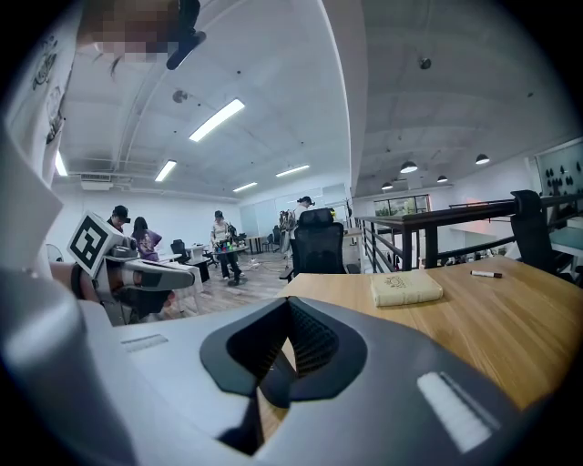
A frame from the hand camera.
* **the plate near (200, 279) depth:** Not in view
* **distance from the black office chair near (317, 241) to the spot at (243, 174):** 573 centimeters
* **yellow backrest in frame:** No
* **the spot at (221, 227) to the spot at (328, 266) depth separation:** 168 centimeters
